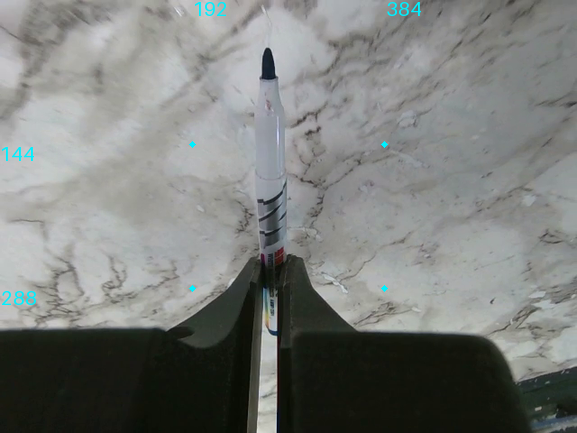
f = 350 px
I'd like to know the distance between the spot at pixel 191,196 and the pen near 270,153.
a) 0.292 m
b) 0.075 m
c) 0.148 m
b

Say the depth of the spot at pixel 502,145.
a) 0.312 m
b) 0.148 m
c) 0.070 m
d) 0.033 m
b

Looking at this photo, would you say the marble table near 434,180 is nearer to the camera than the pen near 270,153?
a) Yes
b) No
b

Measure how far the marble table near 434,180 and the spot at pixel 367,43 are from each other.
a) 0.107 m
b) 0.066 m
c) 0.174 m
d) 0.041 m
b

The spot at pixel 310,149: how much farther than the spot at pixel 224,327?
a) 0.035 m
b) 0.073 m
b

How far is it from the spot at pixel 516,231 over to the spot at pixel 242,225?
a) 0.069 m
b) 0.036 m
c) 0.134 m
c

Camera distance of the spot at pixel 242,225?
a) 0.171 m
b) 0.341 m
a

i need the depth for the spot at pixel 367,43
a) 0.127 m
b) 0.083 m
a

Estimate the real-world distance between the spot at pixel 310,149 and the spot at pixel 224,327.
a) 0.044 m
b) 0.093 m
b

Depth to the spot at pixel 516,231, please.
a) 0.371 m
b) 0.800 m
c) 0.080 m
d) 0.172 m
d

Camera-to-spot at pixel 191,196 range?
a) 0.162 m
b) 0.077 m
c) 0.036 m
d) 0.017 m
a

